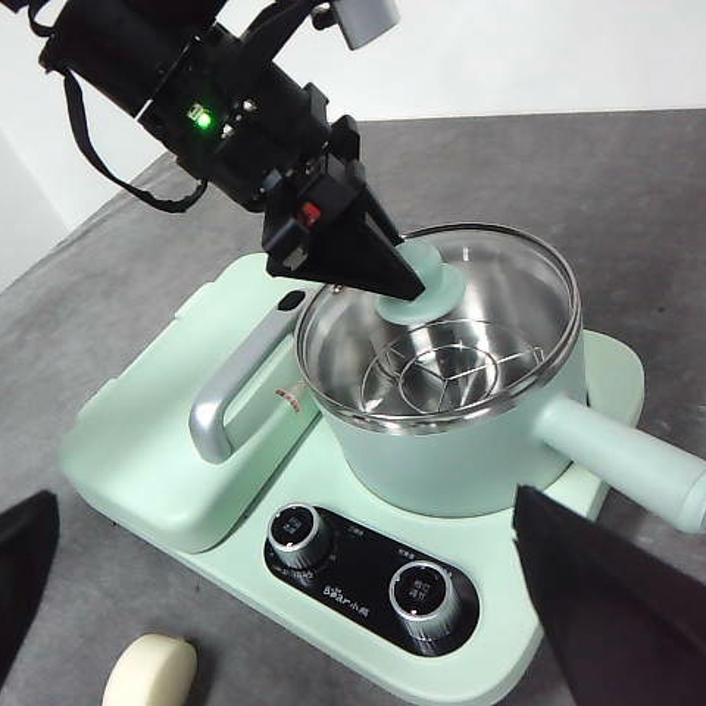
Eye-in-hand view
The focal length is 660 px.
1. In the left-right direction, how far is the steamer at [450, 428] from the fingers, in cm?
8.0 cm right, more or less.
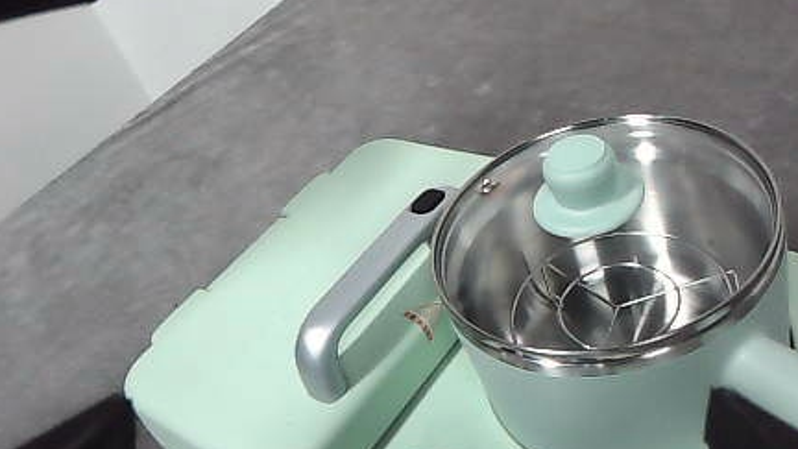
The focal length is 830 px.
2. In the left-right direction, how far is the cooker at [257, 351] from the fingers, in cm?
9.3 cm left, more or less.
